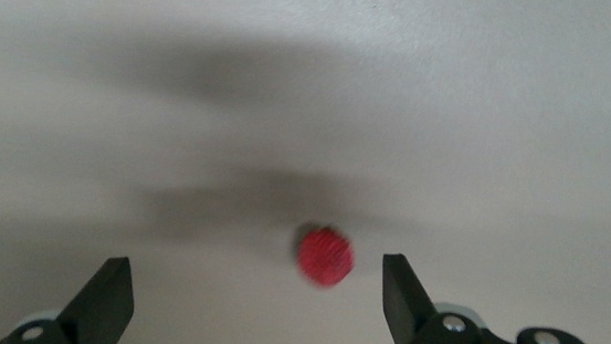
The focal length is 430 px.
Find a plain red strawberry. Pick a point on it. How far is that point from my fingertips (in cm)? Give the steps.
Where the fingertips would meet: pixel (258, 269), depth ≈ 16.4 cm
Plain red strawberry: pixel (325, 254), depth ≈ 23.7 cm
Ahead = object depth - fingertip depth = 23.7 - 16.4 = 7.3 cm
Right of the fingertips ≈ 3.2 cm
Down from the fingertips ≈ 1.9 cm
Total distance = √(ahead² + right² + down²) = √(7.3² + 3.2² + 1.9²) = 8.2 cm
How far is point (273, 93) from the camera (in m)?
0.237
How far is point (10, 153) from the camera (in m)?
0.244
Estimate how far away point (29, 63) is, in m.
0.235
